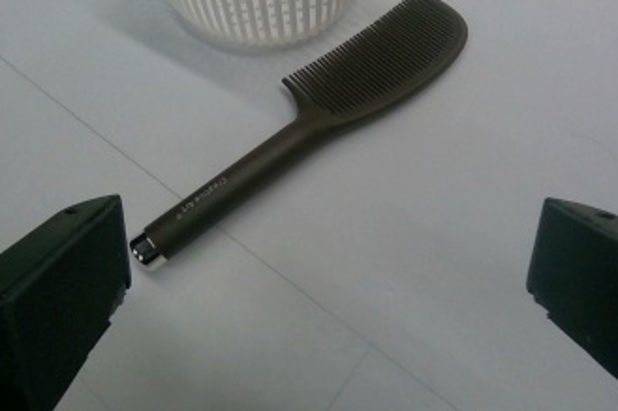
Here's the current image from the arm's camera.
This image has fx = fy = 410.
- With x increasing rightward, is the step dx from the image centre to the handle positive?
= no
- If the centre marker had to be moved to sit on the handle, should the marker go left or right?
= left
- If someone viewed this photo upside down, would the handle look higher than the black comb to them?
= yes
